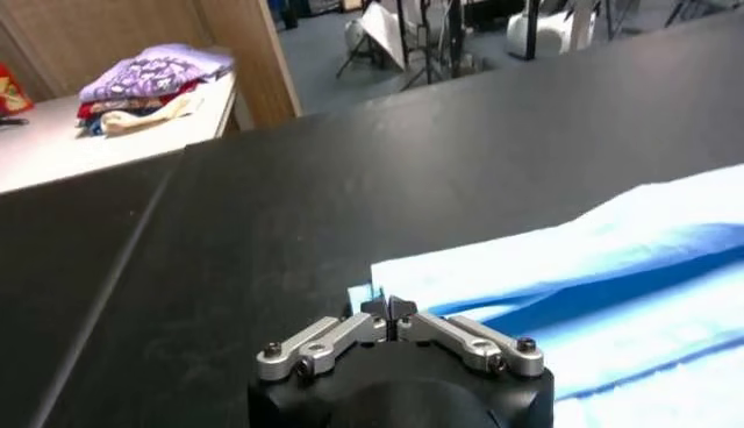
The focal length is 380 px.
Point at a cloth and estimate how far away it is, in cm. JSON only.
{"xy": [151, 75], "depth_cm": 73.2}
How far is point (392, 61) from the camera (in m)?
3.20
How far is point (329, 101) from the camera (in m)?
2.81
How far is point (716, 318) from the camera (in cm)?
24.9
